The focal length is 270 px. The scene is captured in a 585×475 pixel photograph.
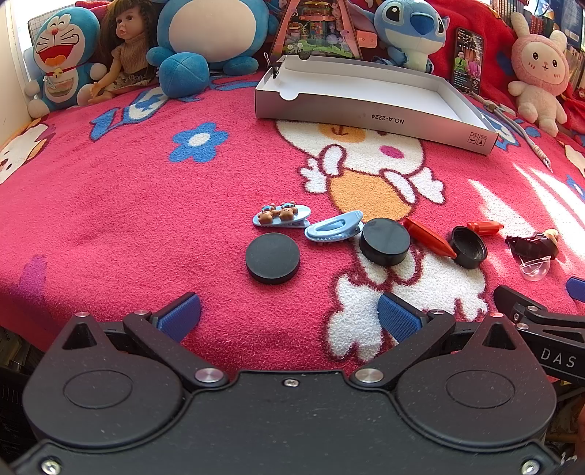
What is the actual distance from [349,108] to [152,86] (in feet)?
1.194

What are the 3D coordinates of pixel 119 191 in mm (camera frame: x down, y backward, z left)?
(-35, -209, 154)

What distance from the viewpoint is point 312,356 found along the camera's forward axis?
5.24 inches

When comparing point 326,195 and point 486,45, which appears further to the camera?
point 486,45

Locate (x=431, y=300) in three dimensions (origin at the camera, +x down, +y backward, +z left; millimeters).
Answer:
(43, -146, -86)

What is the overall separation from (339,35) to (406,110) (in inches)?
10.25

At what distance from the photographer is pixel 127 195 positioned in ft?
0.675

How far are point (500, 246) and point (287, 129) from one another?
23.7 centimetres

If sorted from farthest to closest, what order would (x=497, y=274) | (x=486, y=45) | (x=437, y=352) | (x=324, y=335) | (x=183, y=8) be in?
1. (x=486, y=45)
2. (x=183, y=8)
3. (x=497, y=274)
4. (x=324, y=335)
5. (x=437, y=352)

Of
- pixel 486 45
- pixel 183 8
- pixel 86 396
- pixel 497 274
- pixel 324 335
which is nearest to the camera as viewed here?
pixel 86 396

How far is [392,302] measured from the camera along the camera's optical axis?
122 millimetres

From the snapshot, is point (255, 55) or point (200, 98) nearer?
point (200, 98)

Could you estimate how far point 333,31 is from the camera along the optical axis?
0.391m

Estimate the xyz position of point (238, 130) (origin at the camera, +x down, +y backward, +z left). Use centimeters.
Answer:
(-10.7, -27.7, 5.6)

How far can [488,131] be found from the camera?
247 mm

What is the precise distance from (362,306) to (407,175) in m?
0.142

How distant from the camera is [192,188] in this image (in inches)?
8.38

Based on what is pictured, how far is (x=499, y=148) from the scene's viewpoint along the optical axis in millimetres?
294

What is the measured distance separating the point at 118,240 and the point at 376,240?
182 mm

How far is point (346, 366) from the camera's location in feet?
0.428

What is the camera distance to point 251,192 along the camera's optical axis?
0.210 metres

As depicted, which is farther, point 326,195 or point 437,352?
point 326,195

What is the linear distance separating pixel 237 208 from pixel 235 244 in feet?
0.114
